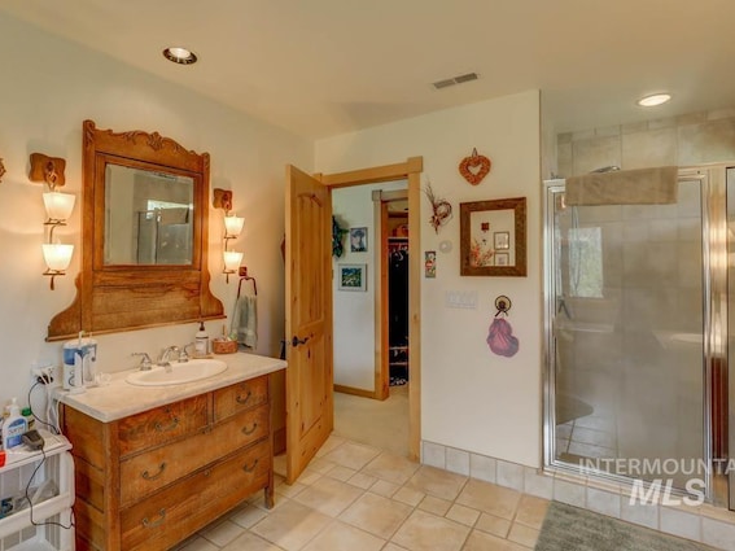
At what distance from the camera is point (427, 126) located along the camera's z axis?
9.53ft

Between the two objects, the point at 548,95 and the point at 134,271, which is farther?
the point at 548,95

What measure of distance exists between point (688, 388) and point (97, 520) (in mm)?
3178

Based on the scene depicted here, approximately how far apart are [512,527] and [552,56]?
2.57m

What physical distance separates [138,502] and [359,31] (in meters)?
2.35

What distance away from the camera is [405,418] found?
380 cm

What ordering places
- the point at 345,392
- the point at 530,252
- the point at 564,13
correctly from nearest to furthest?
the point at 564,13
the point at 530,252
the point at 345,392

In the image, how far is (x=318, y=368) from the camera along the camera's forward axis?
3.11 metres

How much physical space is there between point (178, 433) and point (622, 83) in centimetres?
317

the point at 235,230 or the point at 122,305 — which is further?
the point at 235,230

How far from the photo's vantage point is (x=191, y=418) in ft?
6.09

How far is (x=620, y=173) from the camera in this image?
2329 mm

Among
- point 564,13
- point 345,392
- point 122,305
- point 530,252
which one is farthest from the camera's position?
point 345,392

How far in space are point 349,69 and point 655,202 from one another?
187 cm

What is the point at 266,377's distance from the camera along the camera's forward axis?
7.49 ft

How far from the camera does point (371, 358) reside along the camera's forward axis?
434 cm

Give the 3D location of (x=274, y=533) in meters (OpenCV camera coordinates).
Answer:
(-0.51, 1.39, 2.09)

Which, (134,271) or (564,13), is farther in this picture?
(134,271)

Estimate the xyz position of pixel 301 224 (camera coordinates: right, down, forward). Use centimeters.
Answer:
(-47, -36, 275)

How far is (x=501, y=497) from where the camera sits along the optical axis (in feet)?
8.23

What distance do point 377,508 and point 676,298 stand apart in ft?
7.19

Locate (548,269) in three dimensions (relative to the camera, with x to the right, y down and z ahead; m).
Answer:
(1.17, -0.04, 2.58)

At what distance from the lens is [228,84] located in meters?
2.39
